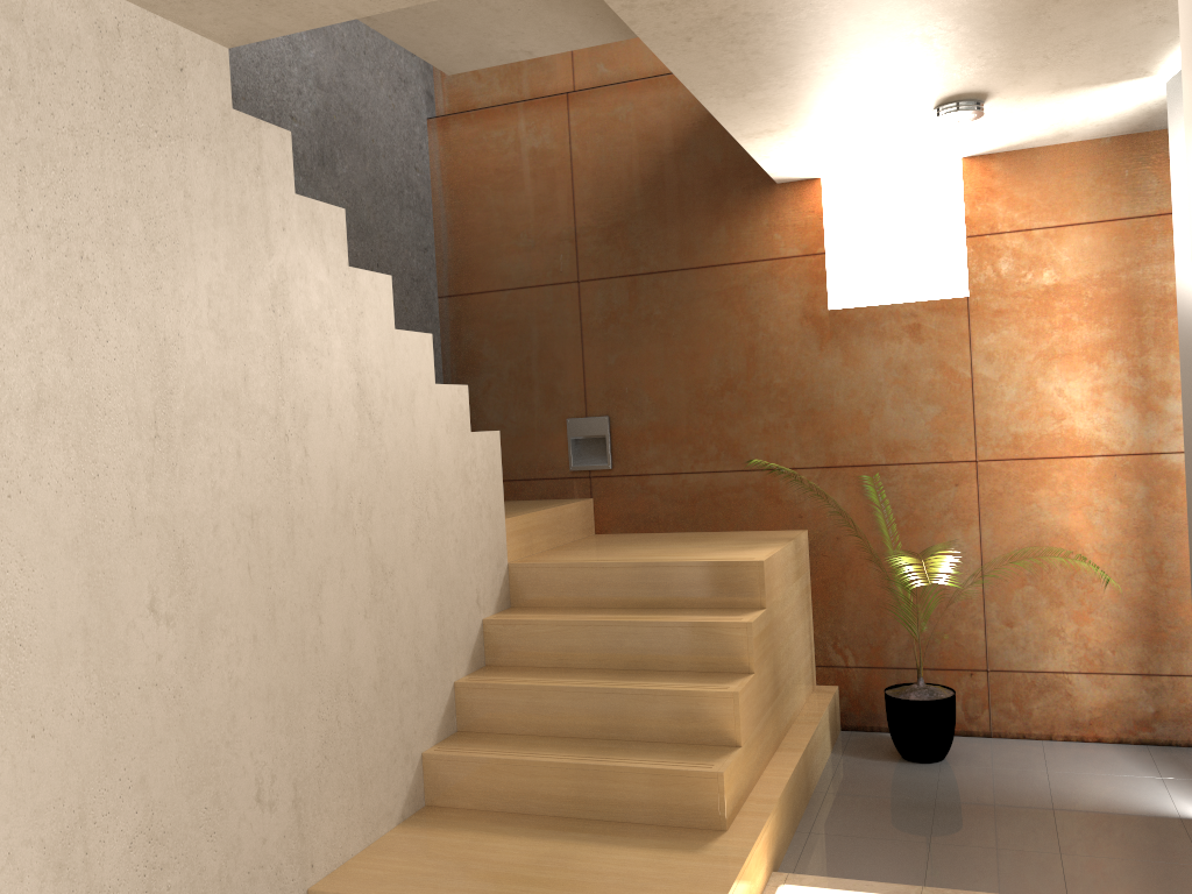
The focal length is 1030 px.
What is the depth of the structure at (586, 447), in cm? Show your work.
Edge pixels: (589, 416), (589, 470)
Real size ≈ 27.0 cm
Apparent size = 470 - 416 = 54 px
Distance = focal length × real size / apparent size = 1030 × 27.0 / 54 = 515.0 cm
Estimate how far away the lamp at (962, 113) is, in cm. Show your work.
Edge pixels: (935, 113), (983, 109)
Real size ≈ 17.3 cm
Apparent size = √((983 - 935)² + (113 - 109)²) = 48 px
Distance = focal length × real size / apparent size = 1030 × 17.3 / 48 = 371.2 cm
